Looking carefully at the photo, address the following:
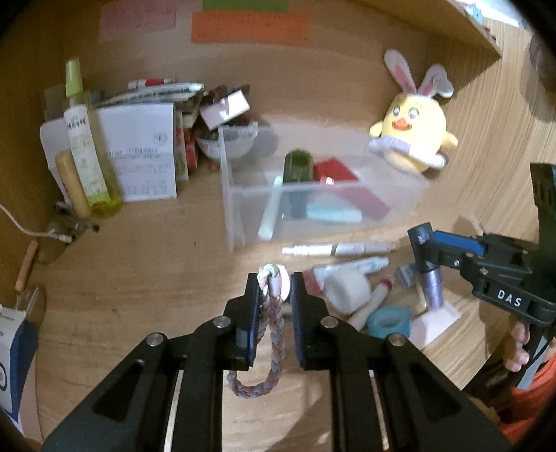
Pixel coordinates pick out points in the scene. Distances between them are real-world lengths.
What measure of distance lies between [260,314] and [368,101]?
0.498 m

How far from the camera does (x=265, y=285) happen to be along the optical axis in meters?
0.112

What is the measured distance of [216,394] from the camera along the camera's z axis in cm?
4.6

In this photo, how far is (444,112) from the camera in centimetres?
34.8

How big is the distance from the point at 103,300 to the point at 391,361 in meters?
0.238

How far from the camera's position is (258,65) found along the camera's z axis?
0.319 m

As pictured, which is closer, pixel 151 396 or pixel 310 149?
pixel 151 396

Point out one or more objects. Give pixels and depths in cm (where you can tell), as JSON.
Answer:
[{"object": "spray bottle", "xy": [86, 143]}, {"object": "pen", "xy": [338, 249], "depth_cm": 23.3}, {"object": "bin", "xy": [241, 193], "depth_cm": 17.7}, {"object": "braided pink-and-grey bracelet", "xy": [273, 337]}]

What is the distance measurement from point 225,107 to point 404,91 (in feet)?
1.315

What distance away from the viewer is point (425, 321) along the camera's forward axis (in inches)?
6.78

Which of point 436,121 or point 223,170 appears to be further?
point 436,121

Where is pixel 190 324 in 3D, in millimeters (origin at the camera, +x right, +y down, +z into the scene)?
(-74, 84, 164)

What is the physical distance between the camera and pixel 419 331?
0.165m

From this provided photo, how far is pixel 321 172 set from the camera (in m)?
0.314

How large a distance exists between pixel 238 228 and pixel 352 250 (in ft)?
0.410

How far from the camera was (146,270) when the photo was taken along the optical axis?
196mm

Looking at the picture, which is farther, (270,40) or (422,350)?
(270,40)

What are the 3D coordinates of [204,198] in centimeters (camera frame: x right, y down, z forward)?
(-9.9, -3.7, 28.8)
